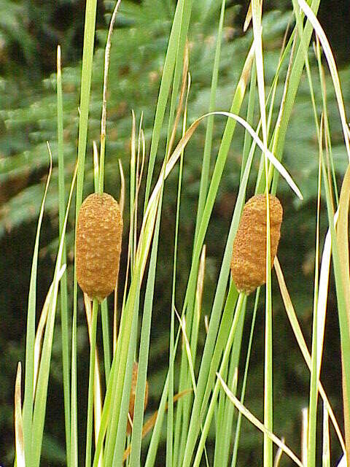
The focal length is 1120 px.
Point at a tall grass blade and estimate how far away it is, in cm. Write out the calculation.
Location: (32, 338)
Edges: (25, 463), (49, 159)
Size in pixels = √((49 - 25)² + (463 - 159)²) = 305 px
Physical size ≈ 15.5 cm
Distance from the camera = focal length × physical size / size in pixels = 1120 × 15.5 / 305 = 56.9 cm
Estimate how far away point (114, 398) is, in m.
0.539
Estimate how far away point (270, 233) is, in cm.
51.2
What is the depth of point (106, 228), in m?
0.509
